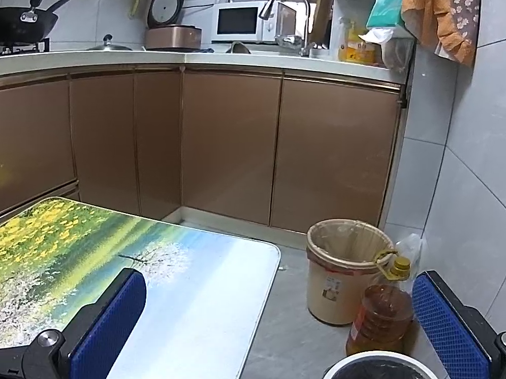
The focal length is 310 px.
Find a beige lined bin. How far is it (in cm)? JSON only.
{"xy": [346, 272], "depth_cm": 82.6}
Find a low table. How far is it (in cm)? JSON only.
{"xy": [170, 323], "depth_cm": 34.5}
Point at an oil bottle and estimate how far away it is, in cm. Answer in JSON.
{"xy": [384, 315], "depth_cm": 70.6}
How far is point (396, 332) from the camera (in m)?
0.713
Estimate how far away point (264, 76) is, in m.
1.153
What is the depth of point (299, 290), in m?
1.092
